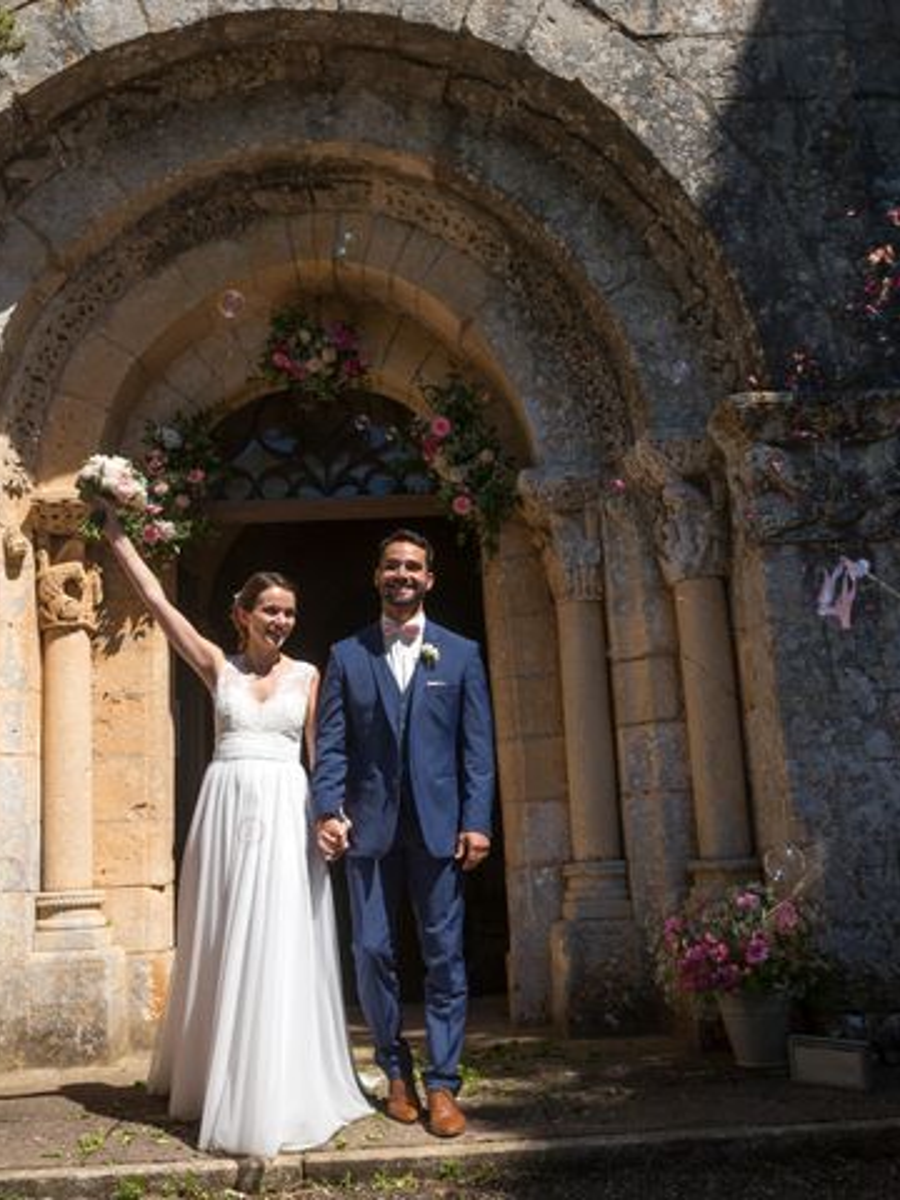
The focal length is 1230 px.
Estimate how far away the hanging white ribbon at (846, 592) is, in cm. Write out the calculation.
Endpoints: (865, 558), (837, 626)
Physical size ≈ 28.4 cm
Apparent size = √((865 − 837)² + (626 − 558)²) = 74 px
Distance from the camera = focal length × physical size / apparent size = 1230 × 28.4 / 74 = 472.1 cm
